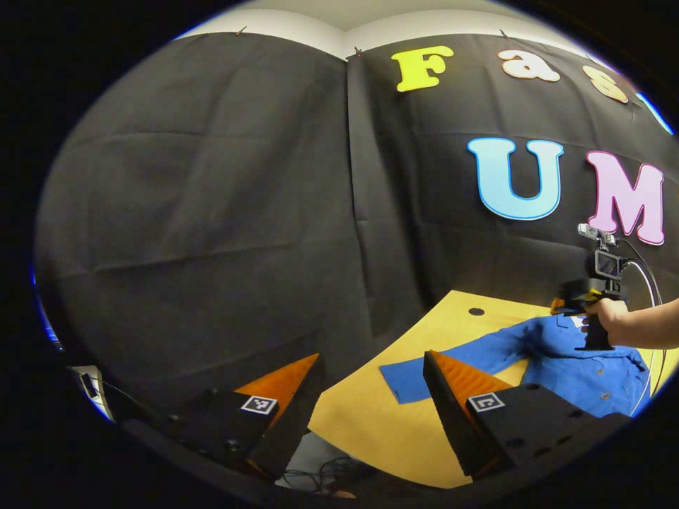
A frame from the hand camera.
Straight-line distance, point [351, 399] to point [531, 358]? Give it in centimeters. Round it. Around 40cm.
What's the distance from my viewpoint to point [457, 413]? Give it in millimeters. Around 61mm.
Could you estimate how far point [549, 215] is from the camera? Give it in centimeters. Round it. Around 46cm.
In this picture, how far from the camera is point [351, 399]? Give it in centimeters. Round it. Around 33cm.
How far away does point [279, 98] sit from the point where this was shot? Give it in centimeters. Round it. Around 65cm.
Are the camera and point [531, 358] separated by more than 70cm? No.
